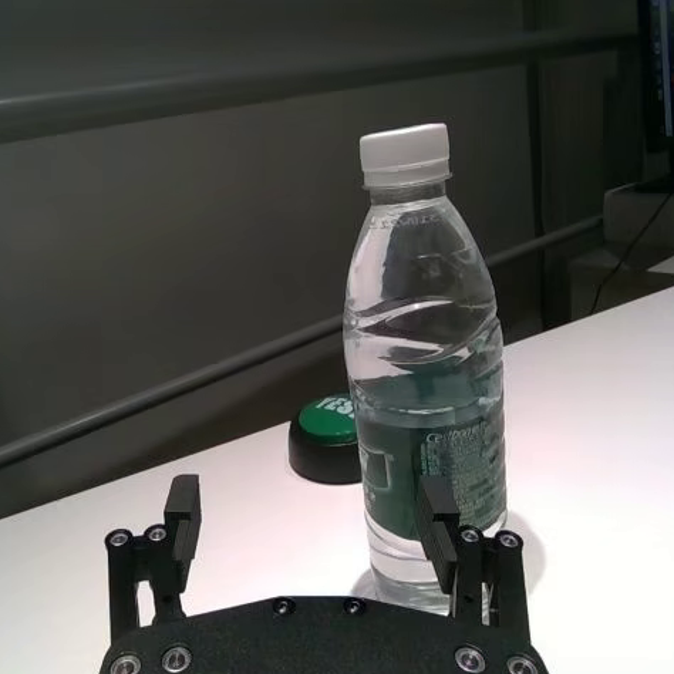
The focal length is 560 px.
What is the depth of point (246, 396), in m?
1.026
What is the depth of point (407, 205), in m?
0.208
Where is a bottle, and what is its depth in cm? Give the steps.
Location: (421, 323)
Opposite edges: (348, 370), (501, 365)
Size in the image = √((501 - 348)² + (370 - 365)²) = 153 px
Real size ≈ 6.0 cm
Distance from the camera = focal length · real size / size in the image = 560 · 6.0 / 153 = 22.0 cm
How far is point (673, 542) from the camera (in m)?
0.292
